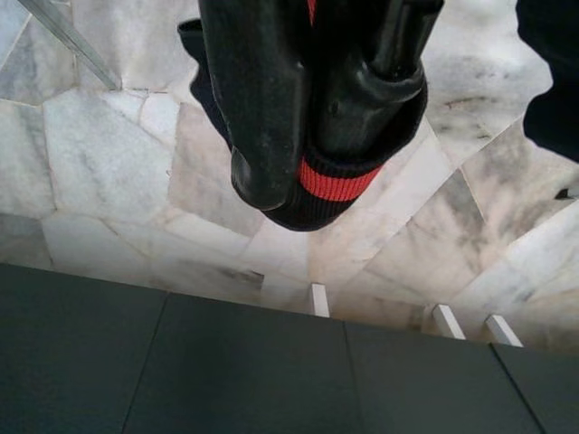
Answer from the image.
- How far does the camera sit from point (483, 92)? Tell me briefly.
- I'd estimate 73.0cm.
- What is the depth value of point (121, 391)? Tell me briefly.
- Maybe 51.9cm.
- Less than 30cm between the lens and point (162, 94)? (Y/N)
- N
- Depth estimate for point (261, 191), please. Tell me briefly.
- Close to 7.4cm.
